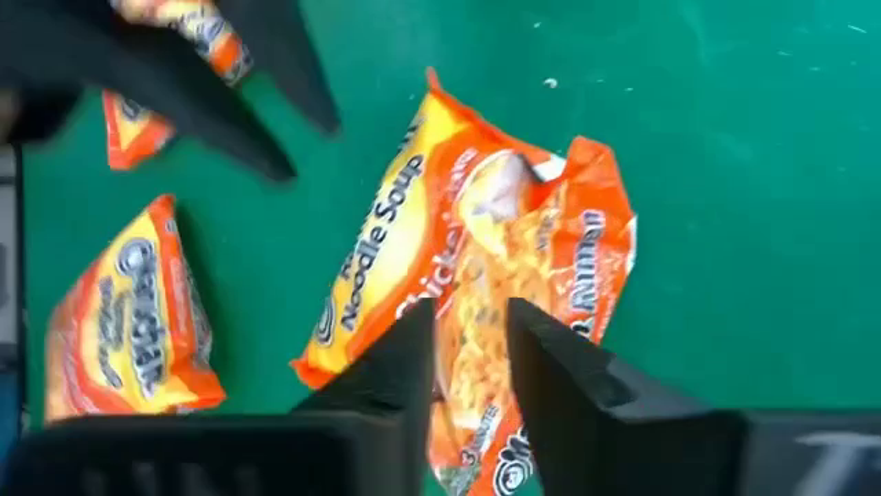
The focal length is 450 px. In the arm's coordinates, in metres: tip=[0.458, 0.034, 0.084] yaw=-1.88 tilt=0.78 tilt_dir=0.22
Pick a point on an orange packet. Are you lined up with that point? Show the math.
Orange packet: pixel (139, 130)
Spot straight below the gripper: (552, 345)
Offset right in the image ≈ -0.236 m
Offset up in the image ≈ 0.135 m
Image right, in the arm's axes = (cos(yaw), sin(yaw)) = (cos(-1.88), sin(-1.88)) = (-0.304, -0.953)
Image up, in the arm's axes = (-sin(yaw), cos(yaw)) = (0.953, -0.304)
Move = offset right × image right + offset up × image up = -0.236 × (-0.304, -0.953) + 0.135 × (0.953, -0.304) = (0.200, 0.184) m
Goal = tip + move = (0.458, 0.034) + (0.200, 0.184) = (0.658, 0.218) m
Length of the move = √(0.200² + 0.184²) = 0.272 m
Lined up (within 0.02 m)? 0.272 ≥ 0.02, so no
